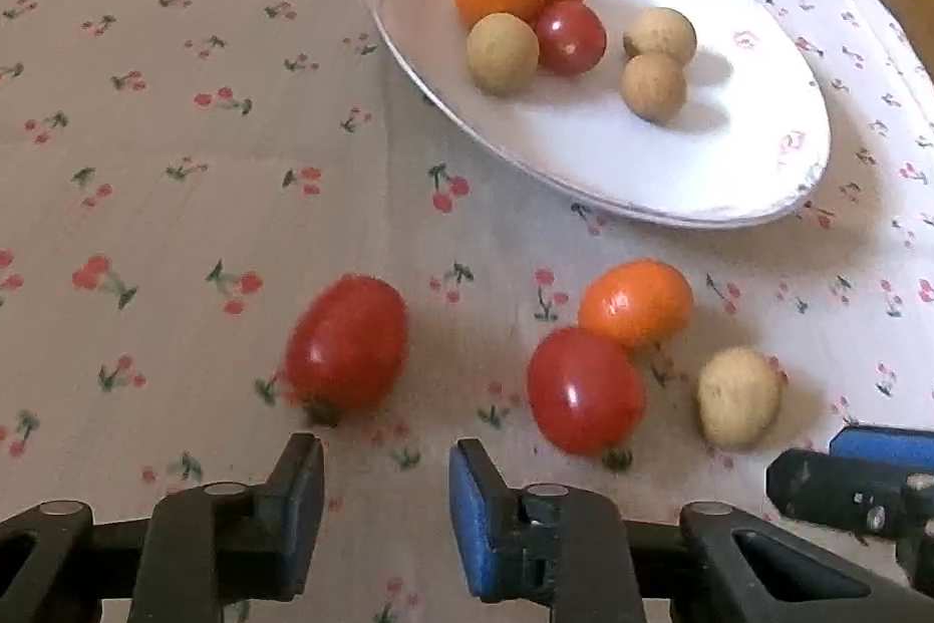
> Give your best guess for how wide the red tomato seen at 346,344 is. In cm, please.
3.8 cm.
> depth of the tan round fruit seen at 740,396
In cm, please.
19.8 cm.
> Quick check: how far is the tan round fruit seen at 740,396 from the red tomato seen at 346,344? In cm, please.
11.4 cm.
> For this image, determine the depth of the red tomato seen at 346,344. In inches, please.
7.1 in.
